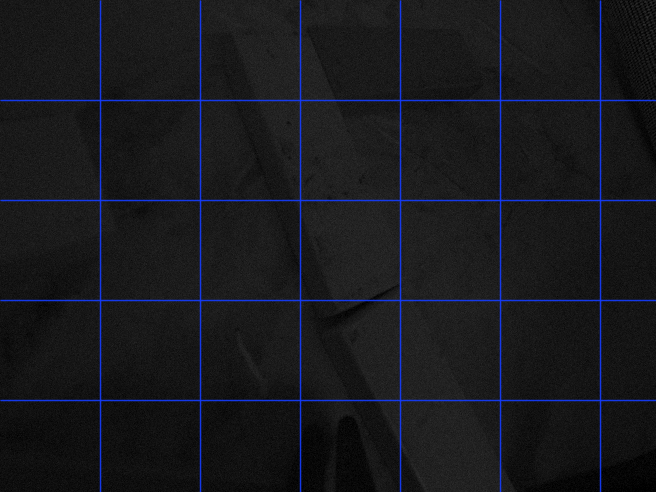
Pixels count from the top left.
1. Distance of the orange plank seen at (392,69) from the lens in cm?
13.8 centimetres
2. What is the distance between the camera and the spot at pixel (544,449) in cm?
13.8 centimetres
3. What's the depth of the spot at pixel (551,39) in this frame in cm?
25.0 centimetres
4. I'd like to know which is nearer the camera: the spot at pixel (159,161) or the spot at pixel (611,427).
the spot at pixel (159,161)
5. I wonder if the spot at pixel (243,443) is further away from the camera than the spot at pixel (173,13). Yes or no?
no
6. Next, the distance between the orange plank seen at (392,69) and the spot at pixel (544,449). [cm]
15.1 centimetres
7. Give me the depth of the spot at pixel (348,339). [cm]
9.7 centimetres
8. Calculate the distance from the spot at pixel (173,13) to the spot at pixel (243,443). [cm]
12.8 centimetres
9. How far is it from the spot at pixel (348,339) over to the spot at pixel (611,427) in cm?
14.6 centimetres
